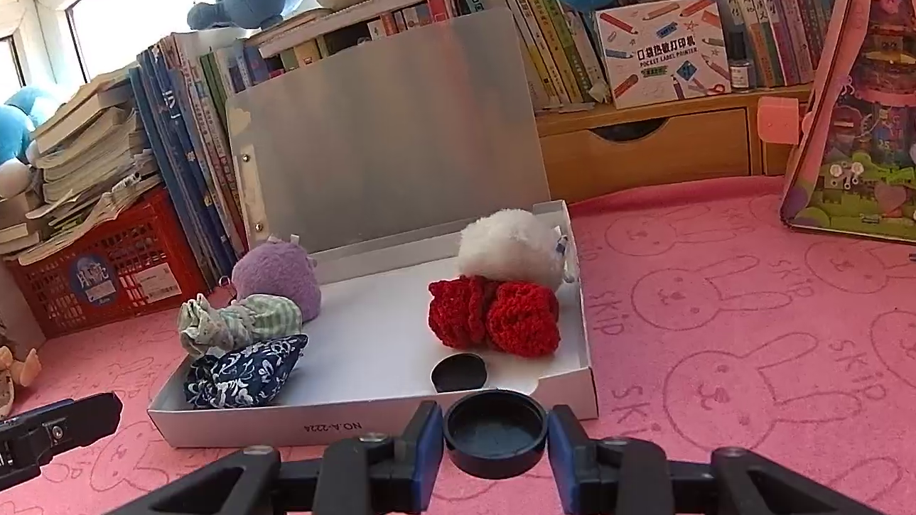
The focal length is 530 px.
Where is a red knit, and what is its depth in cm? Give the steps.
Pixel: (514, 318)
Edges: (429, 308), (556, 323)
Size in the image = sqrt((556 - 429)^2 + (323 - 308)^2) = 128 px
True size: about 7.8 cm
Distance from the camera = focal length * true size / size in the image = 530 * 7.8 / 128 = 32.3 cm
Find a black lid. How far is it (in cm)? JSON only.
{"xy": [494, 430], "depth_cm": 14.2}
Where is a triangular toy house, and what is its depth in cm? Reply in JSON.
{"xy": [885, 164], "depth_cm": 31.2}
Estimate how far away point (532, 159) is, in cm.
45.1
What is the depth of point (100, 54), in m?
0.653
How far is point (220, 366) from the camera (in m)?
0.333
